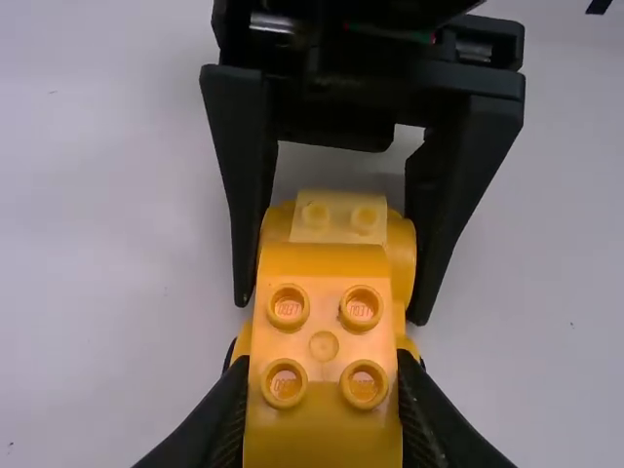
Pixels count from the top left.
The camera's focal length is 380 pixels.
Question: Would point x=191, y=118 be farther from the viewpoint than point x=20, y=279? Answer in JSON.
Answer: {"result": true}

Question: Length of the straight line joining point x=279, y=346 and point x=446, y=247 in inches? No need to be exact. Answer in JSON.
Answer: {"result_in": 3}

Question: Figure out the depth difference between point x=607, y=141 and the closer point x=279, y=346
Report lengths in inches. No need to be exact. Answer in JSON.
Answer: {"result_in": 5}

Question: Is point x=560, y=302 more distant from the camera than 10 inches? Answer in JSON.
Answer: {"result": false}

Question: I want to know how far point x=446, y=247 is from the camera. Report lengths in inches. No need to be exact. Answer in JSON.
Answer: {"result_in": 5}

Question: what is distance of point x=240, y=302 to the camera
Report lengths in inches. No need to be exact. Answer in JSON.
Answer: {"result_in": 6}

